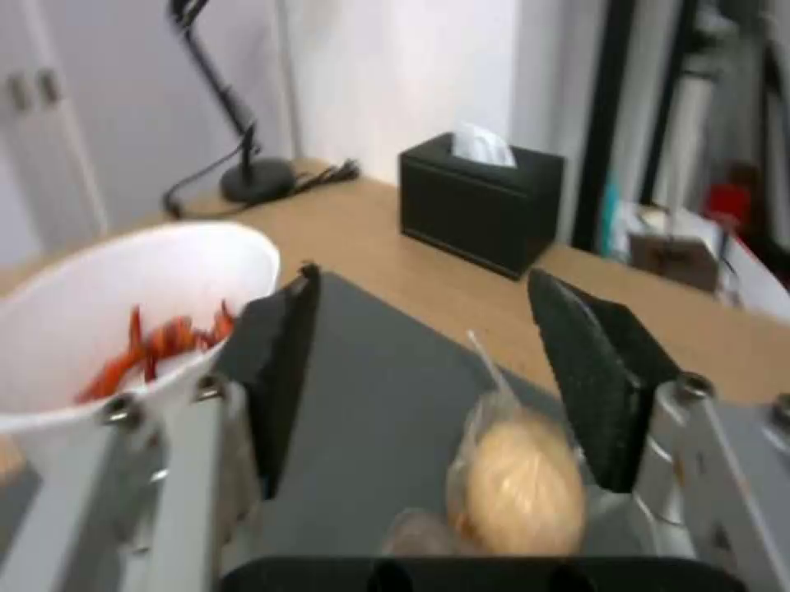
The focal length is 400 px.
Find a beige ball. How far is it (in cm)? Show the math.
Location: (525, 492)
Edge pixels: (467, 483), (582, 483)
Span in pixels = 582 - 467 = 115 px
Real span ≈ 7.1 cm
Depth = focal length × real span / span in pixels = 400 × 7.1 / 115 = 24.7 cm
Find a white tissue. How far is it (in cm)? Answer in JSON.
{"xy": [478, 145], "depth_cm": 54.4}
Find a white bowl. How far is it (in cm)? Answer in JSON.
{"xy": [64, 323], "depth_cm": 36.3}
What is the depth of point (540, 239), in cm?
51.4
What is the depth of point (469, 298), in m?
0.486
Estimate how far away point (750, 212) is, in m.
2.022
